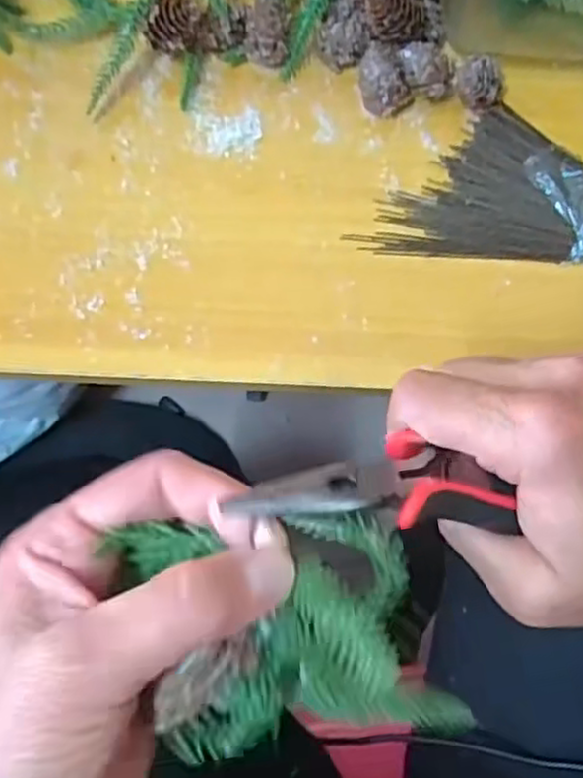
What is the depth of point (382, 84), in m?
0.36
